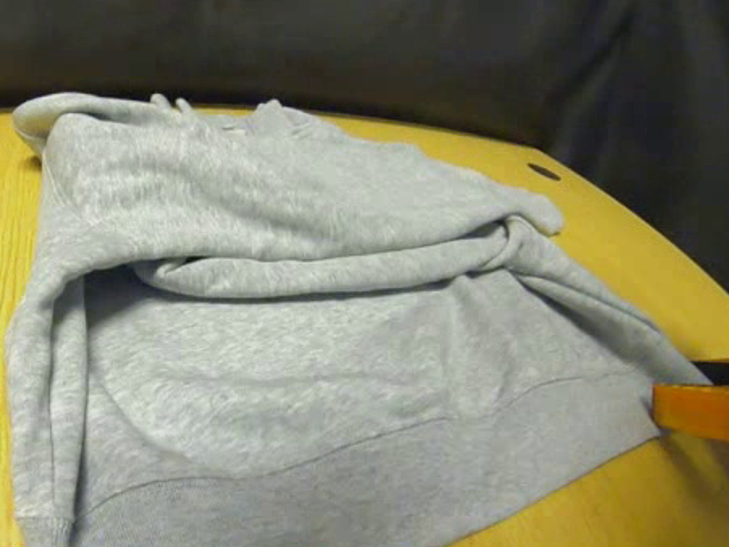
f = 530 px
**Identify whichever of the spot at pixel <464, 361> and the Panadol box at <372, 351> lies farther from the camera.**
can't see any Panadol box

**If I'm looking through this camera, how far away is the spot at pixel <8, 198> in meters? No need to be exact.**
0.27

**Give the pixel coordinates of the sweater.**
<283, 379>

